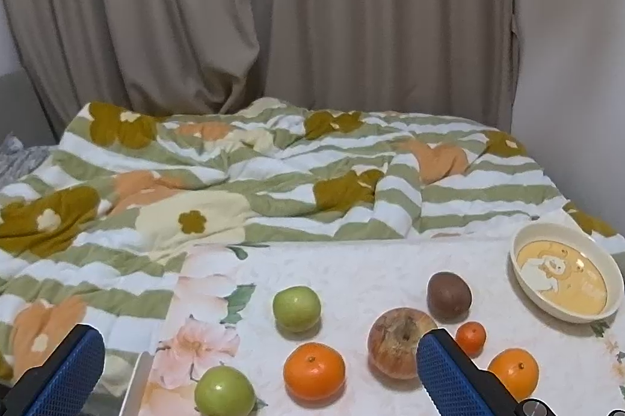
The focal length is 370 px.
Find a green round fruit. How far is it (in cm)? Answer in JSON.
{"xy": [296, 306], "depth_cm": 38.1}
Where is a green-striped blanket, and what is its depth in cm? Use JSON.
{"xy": [89, 238], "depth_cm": 87.8}
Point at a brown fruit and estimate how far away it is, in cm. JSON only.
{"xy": [396, 333], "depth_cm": 32.3}
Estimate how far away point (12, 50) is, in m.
1.28
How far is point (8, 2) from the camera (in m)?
1.13
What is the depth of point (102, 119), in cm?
111.5
